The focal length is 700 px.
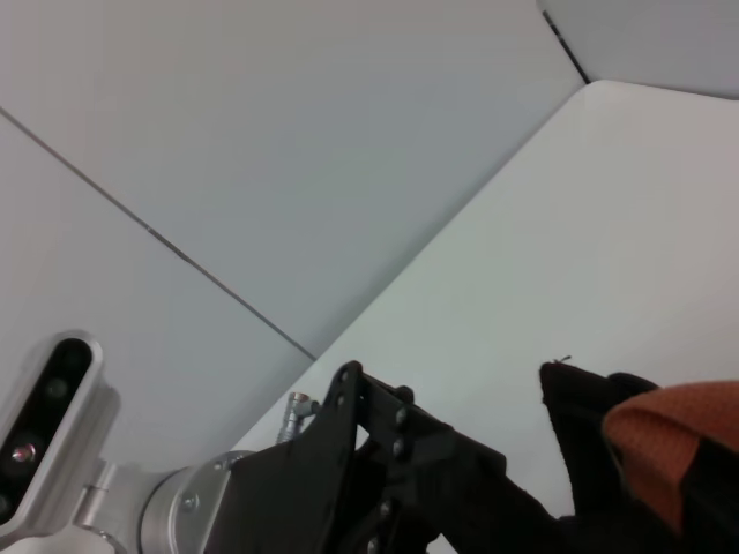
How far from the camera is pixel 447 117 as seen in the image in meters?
0.661

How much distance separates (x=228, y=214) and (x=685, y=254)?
1.221 feet

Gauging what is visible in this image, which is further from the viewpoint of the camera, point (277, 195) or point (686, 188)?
point (277, 195)

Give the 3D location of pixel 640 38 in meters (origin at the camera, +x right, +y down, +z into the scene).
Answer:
(0.215, -0.196, 0.578)

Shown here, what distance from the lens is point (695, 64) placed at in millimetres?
551

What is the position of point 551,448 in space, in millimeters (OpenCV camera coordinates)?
(112, 109, 451)

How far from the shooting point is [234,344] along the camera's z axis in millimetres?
673

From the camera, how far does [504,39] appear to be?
2.131ft

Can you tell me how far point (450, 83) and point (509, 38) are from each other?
0.226 feet

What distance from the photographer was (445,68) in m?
0.640

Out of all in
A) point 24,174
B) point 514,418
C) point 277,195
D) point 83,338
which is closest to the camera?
point 83,338

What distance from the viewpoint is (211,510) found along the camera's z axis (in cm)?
24.6

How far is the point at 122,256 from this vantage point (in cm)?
60.1

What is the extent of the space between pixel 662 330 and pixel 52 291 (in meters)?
0.475

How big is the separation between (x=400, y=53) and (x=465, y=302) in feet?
0.747

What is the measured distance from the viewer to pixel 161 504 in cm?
26.2

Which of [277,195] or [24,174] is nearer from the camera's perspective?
[24,174]

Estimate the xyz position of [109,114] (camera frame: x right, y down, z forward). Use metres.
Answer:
(-0.210, -0.129, 0.554)

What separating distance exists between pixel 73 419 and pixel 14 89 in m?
0.373

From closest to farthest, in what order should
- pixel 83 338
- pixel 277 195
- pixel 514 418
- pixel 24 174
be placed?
pixel 83 338 < pixel 514 418 < pixel 24 174 < pixel 277 195

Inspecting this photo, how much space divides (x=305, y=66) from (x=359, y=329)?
0.247 metres

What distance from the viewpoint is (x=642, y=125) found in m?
0.593

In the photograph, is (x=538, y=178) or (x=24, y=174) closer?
(x=24, y=174)
